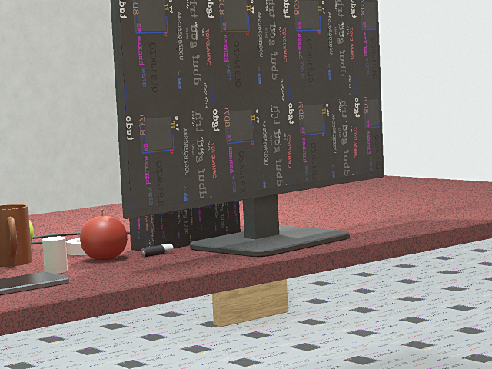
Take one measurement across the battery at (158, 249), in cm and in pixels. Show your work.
True size ≈ 5.0 cm
Edge pixels: (141, 252), (172, 247)
Apparent size = √((172 - 141)² + (252 - 247)²) = 31 px
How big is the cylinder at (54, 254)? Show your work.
True size ≈ 5.2 cm
Edge pixels: (53, 236), (56, 272)
Apparent size = √((56 - 53)² + (272 - 236)²) = 36 px
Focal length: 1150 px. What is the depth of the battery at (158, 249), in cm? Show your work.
Distance from the camera = focal length · true size / apparent size = 1150 · 5.0 / 31 = 185.5 cm
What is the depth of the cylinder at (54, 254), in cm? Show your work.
Distance from the camera = focal length · true size / apparent size = 1150 · 5.2 / 36 = 166.1 cm
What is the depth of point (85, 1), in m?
5.748
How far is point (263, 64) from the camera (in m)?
1.782
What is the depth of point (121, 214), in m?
2.274
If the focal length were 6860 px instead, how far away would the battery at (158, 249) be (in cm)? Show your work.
Distance from the camera = focal length · true size / apparent size = 6860 · 5.0 / 31 = 1106.5 cm
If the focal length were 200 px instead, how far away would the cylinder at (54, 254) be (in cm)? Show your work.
Distance from the camera = focal length · true size / apparent size = 200 · 5.2 / 36 = 28.9 cm
